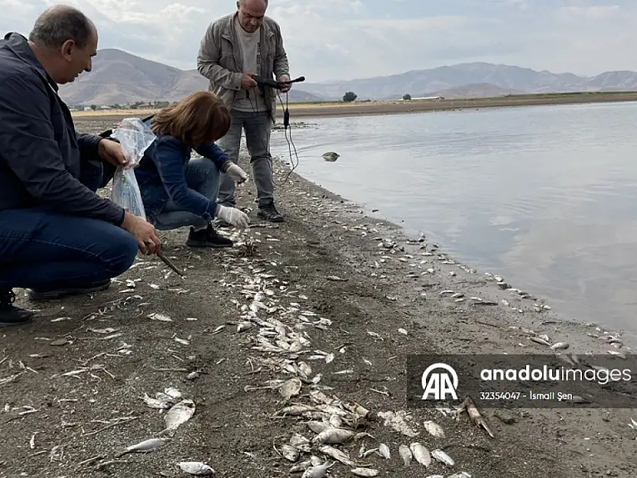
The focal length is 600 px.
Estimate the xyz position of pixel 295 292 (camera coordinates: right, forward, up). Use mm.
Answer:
(-205, 5459, -484)

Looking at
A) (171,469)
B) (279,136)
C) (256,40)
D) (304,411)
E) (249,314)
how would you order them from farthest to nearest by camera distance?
(279,136), (256,40), (249,314), (304,411), (171,469)

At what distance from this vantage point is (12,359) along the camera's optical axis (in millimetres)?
3832

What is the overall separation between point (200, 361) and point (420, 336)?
184 cm

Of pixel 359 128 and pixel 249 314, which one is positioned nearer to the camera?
pixel 249 314

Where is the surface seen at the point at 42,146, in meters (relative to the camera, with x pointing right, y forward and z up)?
(-1.64, 3.65, 0.55)

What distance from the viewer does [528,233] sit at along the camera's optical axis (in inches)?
368

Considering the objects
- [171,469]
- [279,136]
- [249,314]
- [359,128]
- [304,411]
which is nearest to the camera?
[171,469]

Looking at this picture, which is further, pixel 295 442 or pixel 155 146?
pixel 155 146

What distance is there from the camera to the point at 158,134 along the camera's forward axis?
5.53 m

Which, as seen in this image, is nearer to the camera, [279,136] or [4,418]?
[4,418]

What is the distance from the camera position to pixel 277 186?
12.4 m

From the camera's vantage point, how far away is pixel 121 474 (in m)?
2.77

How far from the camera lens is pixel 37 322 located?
14.3 feet

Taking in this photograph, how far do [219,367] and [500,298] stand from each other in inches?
137

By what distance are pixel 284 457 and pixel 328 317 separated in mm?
2053

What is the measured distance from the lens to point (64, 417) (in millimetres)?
3220

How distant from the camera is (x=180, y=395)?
3445mm

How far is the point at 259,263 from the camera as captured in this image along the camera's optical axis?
6183 millimetres

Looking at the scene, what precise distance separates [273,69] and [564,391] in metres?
5.47

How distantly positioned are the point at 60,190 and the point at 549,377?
354cm

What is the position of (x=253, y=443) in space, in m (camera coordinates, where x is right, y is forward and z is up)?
(-0.32, 3.04, -1.02)

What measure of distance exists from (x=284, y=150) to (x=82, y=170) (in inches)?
698
